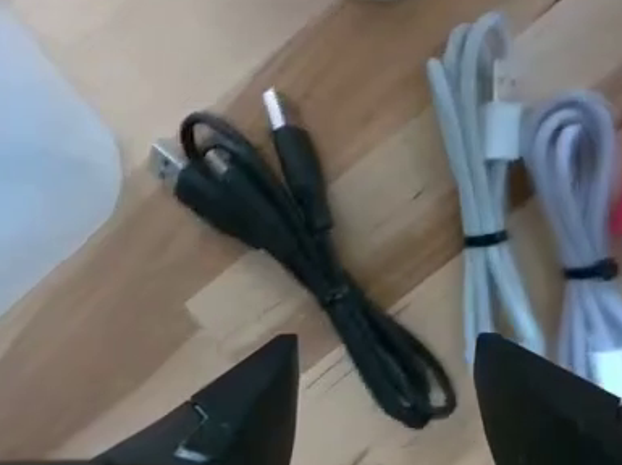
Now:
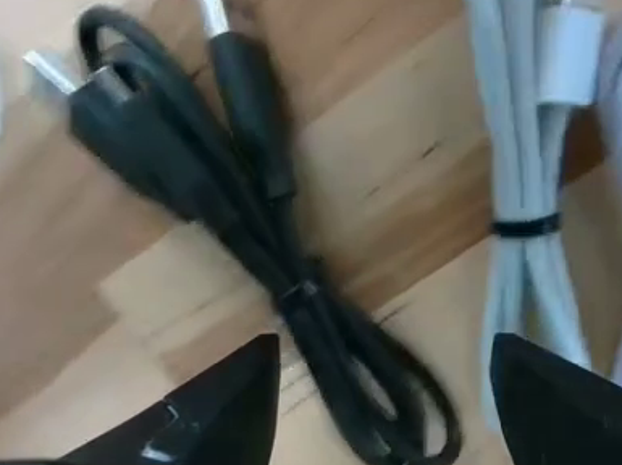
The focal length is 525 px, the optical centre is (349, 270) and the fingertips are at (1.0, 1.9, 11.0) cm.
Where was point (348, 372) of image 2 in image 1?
[375, 351]
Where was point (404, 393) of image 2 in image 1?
[415, 366]
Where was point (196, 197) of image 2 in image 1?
[266, 232]
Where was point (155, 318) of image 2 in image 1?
[228, 325]
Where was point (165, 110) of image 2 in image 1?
[250, 175]
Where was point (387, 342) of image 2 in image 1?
[400, 330]
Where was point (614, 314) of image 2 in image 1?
[552, 296]
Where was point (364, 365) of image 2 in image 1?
[385, 347]
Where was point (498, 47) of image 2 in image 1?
[455, 127]
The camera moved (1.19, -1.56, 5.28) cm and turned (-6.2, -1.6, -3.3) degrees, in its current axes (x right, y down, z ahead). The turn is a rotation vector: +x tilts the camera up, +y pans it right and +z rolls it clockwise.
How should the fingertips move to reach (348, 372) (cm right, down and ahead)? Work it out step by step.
Match in image 1: (375, 351)
Lens distortion: small
Without the rotation = (375, 351) rotated by (6.2, 1.6, 3.3) degrees = (386, 295)
Parallax in y = 295 - 372 = -77 px
Pixels from centre = 295 - 270 = 25 px
Depth = (focal length * move down - pixels from centre * move ahead) / parallax = (525 * (-1.56) - 25 * 5.28) / (-77) = (-819 - 132) / (-77) = -951 / (-77) = 12.4 cm
Right of the camera = (x - centre x) * depth / focal length = (348 - 349) * 12.4 / 525 = 0.0 cm
Down from the camera = (y - centre y) * depth / focal length = (372 - 270) * 12.4 / 525 = 2.4 cm
From the fingertips = (right, down, depth) - fingertips = (0.0, 2.4, 12.4) - (1.0, 1.9, 11.0) = (-1.0, 0.5, 1.4) cm
Would the fingertips close on that exact spot? maybe
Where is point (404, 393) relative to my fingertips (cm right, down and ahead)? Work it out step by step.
Match in image 1: (415, 366)
Lens distortion: small
Without the rotation = (415, 366) rotated by (6.2, 1.6, 3.3) degrees = (425, 312)
Parallax in y = 312 - 393 = -81 px
Pixels from centre = 312 - 270 = 42 px
Depth = (focal length * move down - pixels from centre * move ahead) / parallax = (525 * (-1.56) - 42 * 5.28) / (-81) = (-819 - 221.76) / (-81) = -1040.76 / (-81) = 12.8 cm
Right of the camera = (x - centre x) * depth / focal length = (404 - 349) * 12.8 / 525 = 1.3 cm
Down from the camera = (y - centre y) * depth / focal length = (393 - 270) * 12.8 / 525 = 3.0 cm
From the fingertips = (right, down, depth) - fingertips = (1.3, 3.0, 12.8) - (1.0, 1.9, 11.0) = (0.3, 1.1, 1.8) cm
Would the fingertips close on that exact spot? maybe
